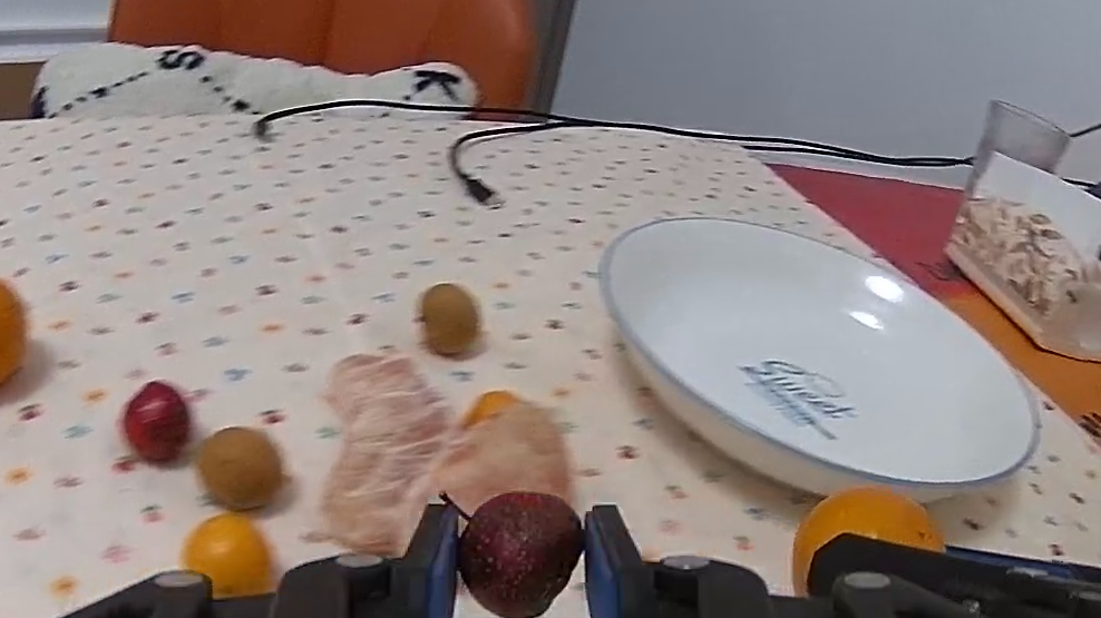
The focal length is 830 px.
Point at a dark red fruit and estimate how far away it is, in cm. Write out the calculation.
Pixel: (525, 541)
Edges: (490, 610), (545, 494)
Span in the image = √((545 − 490)² + (610 − 494)²) = 128 px
Actual span ≈ 2.3 cm
Depth = focal length × actual span / span in the image = 830 × 2.3 / 128 = 14.9 cm
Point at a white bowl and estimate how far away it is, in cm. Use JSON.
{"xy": [816, 365], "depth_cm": 38.1}
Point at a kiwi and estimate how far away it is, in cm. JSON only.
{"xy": [241, 461], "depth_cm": 23.2}
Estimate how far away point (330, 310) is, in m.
0.346
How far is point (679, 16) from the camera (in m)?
1.509
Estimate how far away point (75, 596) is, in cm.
19.5
